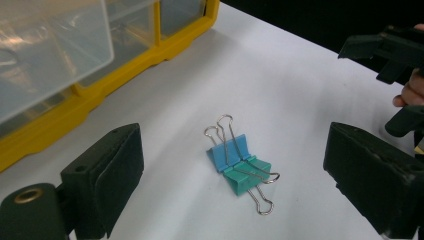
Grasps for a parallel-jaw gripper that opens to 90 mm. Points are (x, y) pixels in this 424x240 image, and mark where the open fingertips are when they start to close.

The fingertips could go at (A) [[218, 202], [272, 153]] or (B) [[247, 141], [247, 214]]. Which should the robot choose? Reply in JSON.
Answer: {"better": "A", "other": "slips"}

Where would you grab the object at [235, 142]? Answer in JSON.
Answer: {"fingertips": [[227, 132], [272, 191]]}

